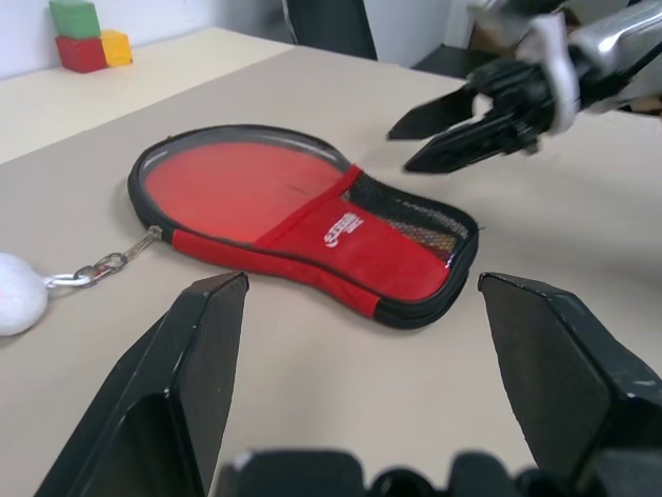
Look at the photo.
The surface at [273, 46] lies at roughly 78.8 cm from the camera.
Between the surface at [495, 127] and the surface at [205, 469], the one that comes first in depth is the surface at [205, 469].
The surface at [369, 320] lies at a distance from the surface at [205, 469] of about 19.0 cm.
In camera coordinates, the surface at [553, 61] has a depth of 26.6 cm.
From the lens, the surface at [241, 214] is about 31.2 cm away.
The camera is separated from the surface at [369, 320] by 25.3 cm.
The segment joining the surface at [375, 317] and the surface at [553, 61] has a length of 20.1 cm.
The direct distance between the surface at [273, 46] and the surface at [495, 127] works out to 63.8 cm.
